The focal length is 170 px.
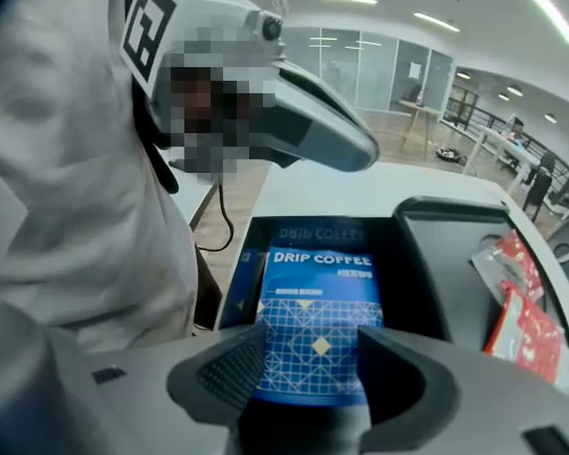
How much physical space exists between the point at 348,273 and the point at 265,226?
0.257ft

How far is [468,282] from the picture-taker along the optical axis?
64 millimetres

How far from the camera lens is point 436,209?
101 millimetres

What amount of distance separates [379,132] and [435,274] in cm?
353.2

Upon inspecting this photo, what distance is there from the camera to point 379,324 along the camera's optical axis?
96 mm

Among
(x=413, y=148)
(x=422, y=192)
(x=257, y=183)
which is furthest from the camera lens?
(x=413, y=148)

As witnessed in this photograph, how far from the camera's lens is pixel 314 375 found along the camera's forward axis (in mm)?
83

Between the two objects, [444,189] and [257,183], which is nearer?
[444,189]

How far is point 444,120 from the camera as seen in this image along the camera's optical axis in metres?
3.049

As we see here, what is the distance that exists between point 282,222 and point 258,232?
2.3 cm

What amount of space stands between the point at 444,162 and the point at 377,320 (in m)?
3.045

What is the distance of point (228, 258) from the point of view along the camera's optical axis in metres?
1.110

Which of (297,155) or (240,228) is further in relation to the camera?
(240,228)

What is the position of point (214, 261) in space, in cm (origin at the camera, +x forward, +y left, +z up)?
(111.2, 46.9, -21.7)

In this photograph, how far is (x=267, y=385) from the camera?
0.272 ft

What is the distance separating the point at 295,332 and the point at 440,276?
0.099 meters

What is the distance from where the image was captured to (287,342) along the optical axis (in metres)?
0.100

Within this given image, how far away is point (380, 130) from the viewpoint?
9.009 ft

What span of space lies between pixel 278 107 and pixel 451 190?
0.350m

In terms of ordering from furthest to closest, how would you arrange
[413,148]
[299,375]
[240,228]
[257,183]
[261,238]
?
[413,148] > [257,183] > [240,228] > [261,238] > [299,375]

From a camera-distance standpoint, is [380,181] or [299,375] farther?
[380,181]

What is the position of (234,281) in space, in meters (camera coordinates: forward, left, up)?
(0.106, 0.032, -0.034)

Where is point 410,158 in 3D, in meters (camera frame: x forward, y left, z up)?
(1.928, -1.702, 0.999)
